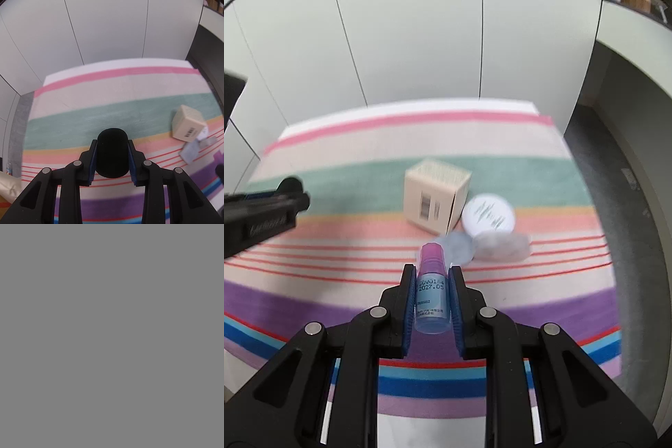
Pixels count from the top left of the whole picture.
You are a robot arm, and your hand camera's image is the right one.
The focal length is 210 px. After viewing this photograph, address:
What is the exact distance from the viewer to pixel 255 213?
0.076 m

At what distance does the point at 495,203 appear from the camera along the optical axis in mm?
218

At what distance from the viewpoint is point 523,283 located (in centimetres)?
19.6

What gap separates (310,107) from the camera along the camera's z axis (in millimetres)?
707

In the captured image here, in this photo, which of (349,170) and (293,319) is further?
(349,170)

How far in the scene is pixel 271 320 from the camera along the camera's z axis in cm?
16.7

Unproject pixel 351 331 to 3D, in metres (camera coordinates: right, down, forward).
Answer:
(-0.032, 0.037, 0.060)

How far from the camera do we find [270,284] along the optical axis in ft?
0.617

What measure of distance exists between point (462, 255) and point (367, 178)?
0.158m

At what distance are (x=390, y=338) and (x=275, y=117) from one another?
1.206 m

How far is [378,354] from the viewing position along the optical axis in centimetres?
6.3

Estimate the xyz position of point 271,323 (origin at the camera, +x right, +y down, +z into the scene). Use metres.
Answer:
(-0.204, 0.122, 0.165)

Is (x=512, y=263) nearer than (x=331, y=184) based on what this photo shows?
Yes

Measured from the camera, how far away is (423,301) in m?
0.099

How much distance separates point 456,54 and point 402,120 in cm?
50.1

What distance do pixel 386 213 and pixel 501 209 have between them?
125mm

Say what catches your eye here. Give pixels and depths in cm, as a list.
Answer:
- small blue bottle [431, 296]: 10.1 cm

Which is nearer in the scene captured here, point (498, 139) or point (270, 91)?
point (498, 139)
